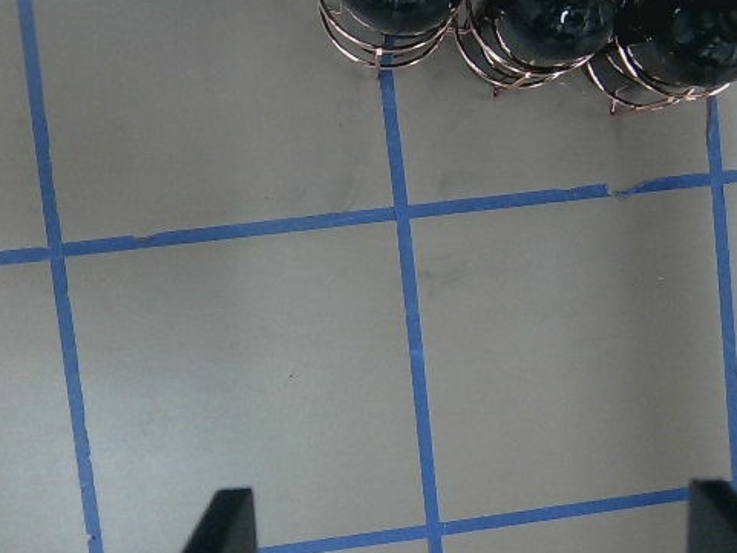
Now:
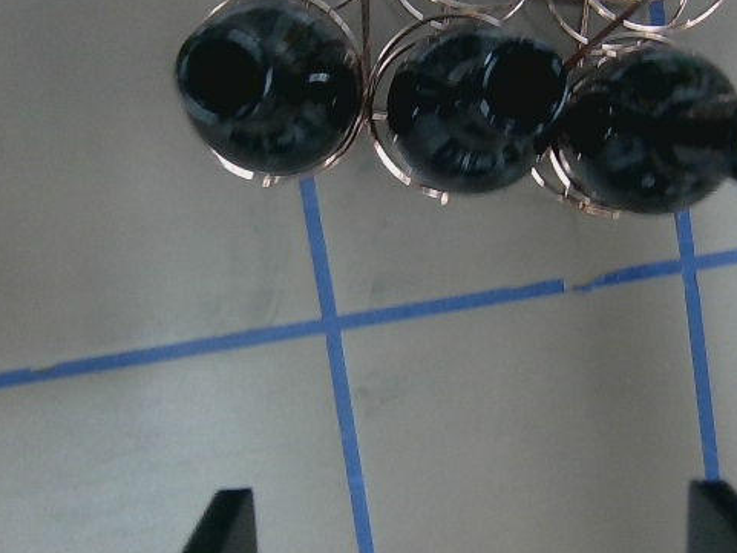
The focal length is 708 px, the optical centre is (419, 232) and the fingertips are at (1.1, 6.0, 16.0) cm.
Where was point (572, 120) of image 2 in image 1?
[644, 10]
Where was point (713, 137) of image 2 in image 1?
out of view
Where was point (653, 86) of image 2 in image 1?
out of view
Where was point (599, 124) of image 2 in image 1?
[669, 3]
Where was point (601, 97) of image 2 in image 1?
out of view
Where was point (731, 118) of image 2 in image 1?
out of view
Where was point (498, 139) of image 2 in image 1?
out of view
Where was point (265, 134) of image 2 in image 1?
out of view
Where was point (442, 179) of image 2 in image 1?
[537, 41]
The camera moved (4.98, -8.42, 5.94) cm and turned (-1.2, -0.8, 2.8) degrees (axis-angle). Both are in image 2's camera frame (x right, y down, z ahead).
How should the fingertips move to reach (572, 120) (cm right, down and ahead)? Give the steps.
Match in image 1: (644, 10)
Lens distortion: small
Corrected for the turn = (644, 10) rotated by (1.2, 0.8, -2.8) degrees = (645, -19)
Parallax in y = -19 - 120 = -139 px
Pixels from centre = -19 - 232 = -251 px
Depth = (focal length * move down - pixels from centre * move ahead) / parallax = (708 * (-8.42) - (-251) * 5.94) / (-139) = (-5961.36 - (-1490.94)) / (-139) = -4470.42 / (-139) = 32.2 cm
Right of the camera = (x - centre x) * depth / focal length = (572 - 419) * 32.2 / 708 = 7.0 cm
Down from the camera = (y - centre y) * depth / focal length = (120 - 232) * 32.2 / 708 = -5.1 cm
From the fingertips = (right, down, depth) - fingertips = (7.0, -5.1, 32.2) - (1.1, 6.0, 16.0) = (5.9, -11.1, 16.2) cm
Would closing now pinch that exact spot? no
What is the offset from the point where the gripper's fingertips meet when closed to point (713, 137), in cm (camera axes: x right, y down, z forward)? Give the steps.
Match in image 1: out of view, so can't triangulate
Depth by eye ~ 22.7 cm
Right of the camera = (x - centre x) * depth / focal length = (713 - 419) * 22.7 / 708 = 9.4 cm
Down from the camera = (y - centre y) * depth / focal length = (137 - 232) * 22.7 / 708 = -3.0 cm
From the fingertips = (right, down, depth) - fingertips = (9.4, -3.0, 22.7) - (1.1, 6.0, 16.0) = (8.3, -9.0, 6.7) cm
Would closing now pinch that exact spot? no
